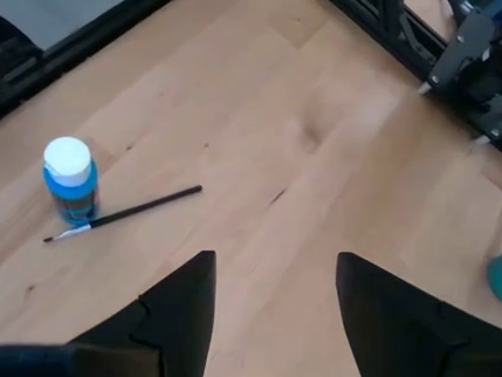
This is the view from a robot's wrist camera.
The forward offset of the dark-handled paintbrush located at 125,214 from the gripper's fingertips along the gripper's pointing direction is 213 mm.
The left/right gap between the gripper fingers and the dark-handled paintbrush located at 125,214 measures 116 mm to the left.
